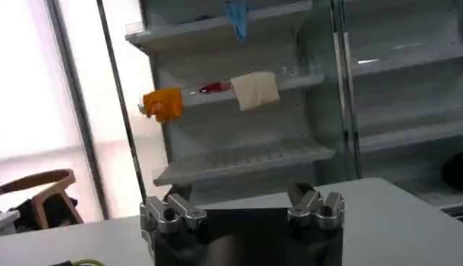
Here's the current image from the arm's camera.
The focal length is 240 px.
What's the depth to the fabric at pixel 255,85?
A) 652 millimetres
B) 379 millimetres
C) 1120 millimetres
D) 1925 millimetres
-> C
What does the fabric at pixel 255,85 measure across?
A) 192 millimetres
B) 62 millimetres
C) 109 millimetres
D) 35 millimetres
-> A
